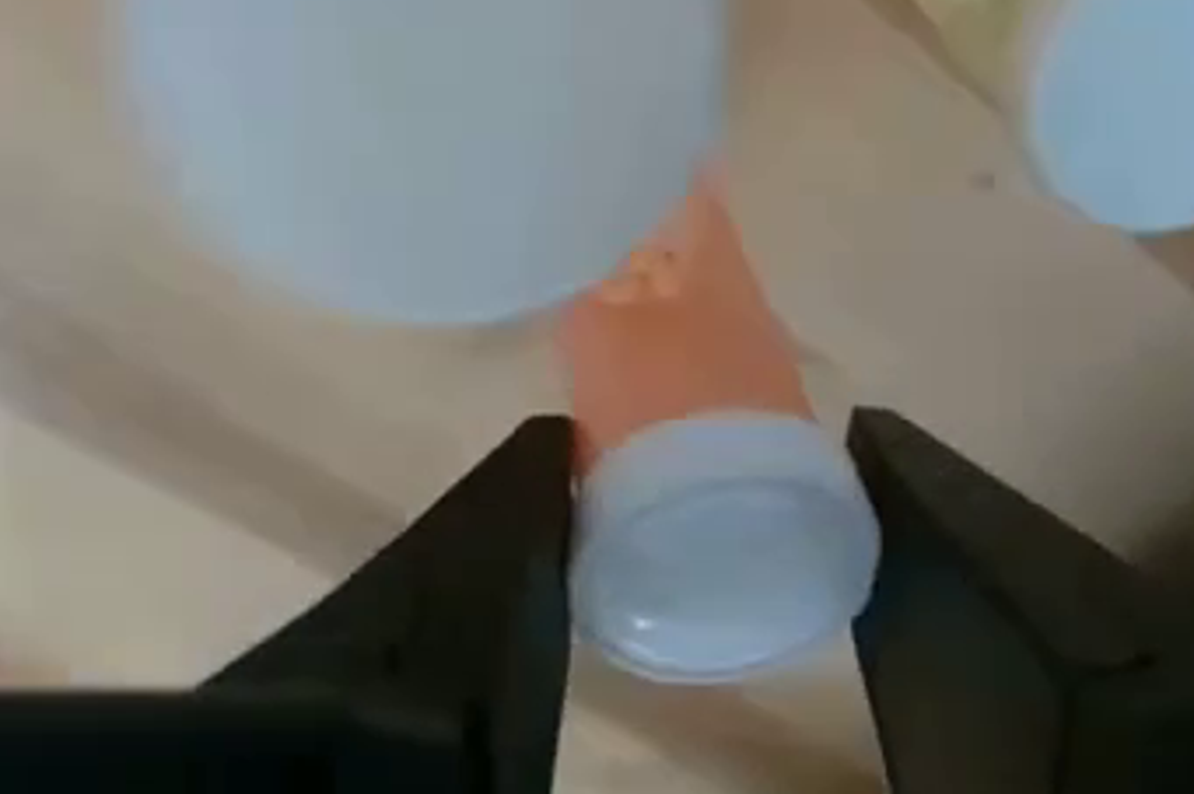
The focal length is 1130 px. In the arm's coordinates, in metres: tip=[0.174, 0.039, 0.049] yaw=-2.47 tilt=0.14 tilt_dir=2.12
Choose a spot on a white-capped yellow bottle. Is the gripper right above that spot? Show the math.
White-capped yellow bottle: pixel (1178, 64)
Going straight down, the gripper lands at: (696, 463)
Offset right in the image ≈ 0.038 m
Offset up in the image ≈ 0.039 m
Image right, in the arm's axes = (cos(yaw), sin(yaw)) = (cos(-2.47), sin(-2.47)) = (-0.783, -0.622)
Image up, in the arm's axes = (-sin(yaw), cos(yaw)) = (0.622, -0.783)
Move = offset right × image right + offset up × image up = 0.038 × (-0.783, -0.622) + 0.039 × (0.622, -0.783) = (-0.005, -0.054) m
New position = tip + move = (0.174, 0.039) + (-0.005, -0.054) = (0.169, -0.015) m
Distance to move = √((-0.005)² + (-0.054)²) = 0.054 m
Lined up (within 0.02 m)? 0.054 ≥ 0.02, so no
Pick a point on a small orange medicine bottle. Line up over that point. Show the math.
Small orange medicine bottle: pixel (663, 320)
Going straight down, the gripper lands at: (696, 463)
Offset right in the image ≈ -0.003 m
Offset up in the image ≈ 0.014 m
Image right, in the arm's axes = (cos(yaw), sin(yaw)) = (cos(-2.47), sin(-2.47)) = (-0.783, -0.622)
Image up, in the arm's axes = (-sin(yaw), cos(yaw)) = (0.622, -0.783)
Move = offset right × image right + offset up × image up = -0.003 × (-0.783, -0.622) + 0.014 × (0.622, -0.783) = (0.011, -0.009) m
New position = tip + move = (0.174, 0.039) + (0.011, -0.009) = (0.185, 0.030) m
Distance to move = √(0.011² + (-0.009)²) = 0.014 m
Already lined up (within 0.02 m)? 0.014 < 0.02, so yes
